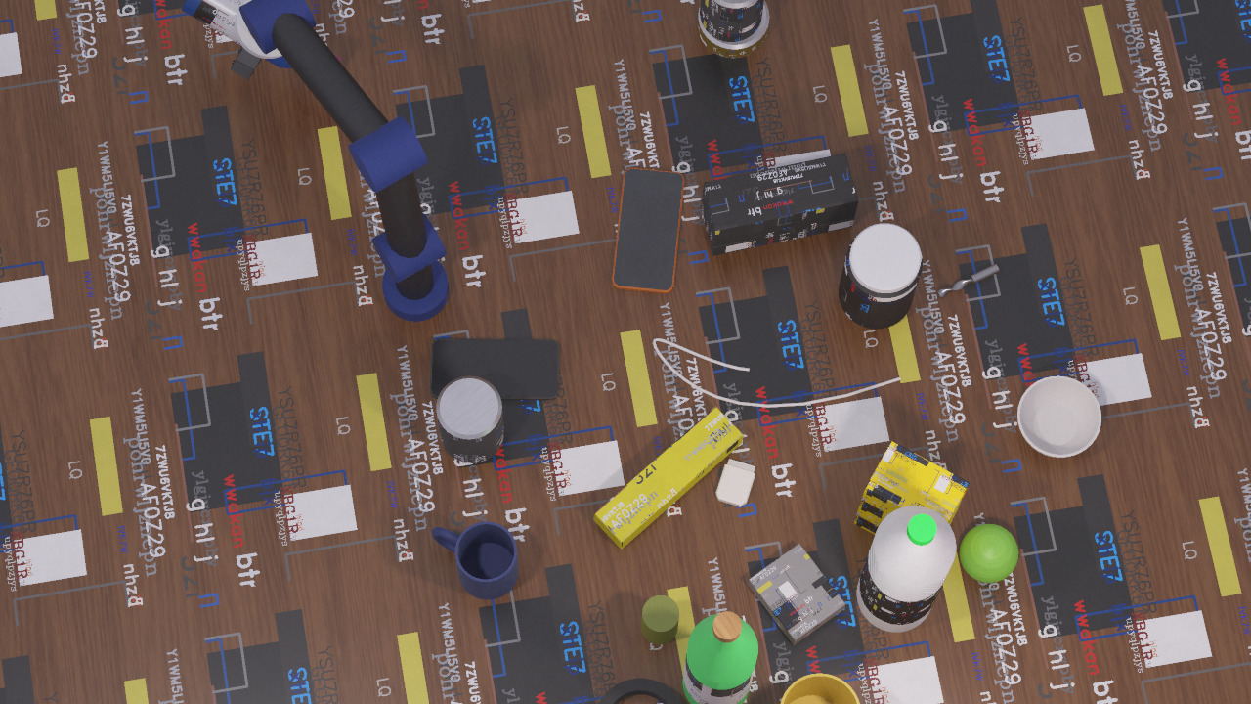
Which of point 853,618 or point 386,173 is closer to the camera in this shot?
point 386,173

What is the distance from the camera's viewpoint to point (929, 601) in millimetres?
3537

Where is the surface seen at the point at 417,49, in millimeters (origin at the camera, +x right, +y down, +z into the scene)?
(-248, -362, 3850)

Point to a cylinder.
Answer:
[660, 620]

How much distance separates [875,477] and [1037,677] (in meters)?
0.314

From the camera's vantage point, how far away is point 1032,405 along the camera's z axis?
3.715m

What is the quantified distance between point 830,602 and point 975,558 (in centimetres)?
17.1

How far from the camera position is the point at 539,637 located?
11.943ft

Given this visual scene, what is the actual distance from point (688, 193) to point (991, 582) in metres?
0.585

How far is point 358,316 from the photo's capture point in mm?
3750

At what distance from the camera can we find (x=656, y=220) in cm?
378.0

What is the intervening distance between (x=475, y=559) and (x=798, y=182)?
570 millimetres

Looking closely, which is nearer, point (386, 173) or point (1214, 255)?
point (386, 173)

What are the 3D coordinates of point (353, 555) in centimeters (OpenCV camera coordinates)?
(-31.0, 23.2, 366.5)

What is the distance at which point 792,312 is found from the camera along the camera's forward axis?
3757mm

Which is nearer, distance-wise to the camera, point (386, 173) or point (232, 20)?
point (386, 173)

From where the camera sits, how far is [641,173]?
3797 millimetres

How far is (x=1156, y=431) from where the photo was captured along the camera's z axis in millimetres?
3720

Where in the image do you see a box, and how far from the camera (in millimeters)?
(668, 477), 3662 millimeters
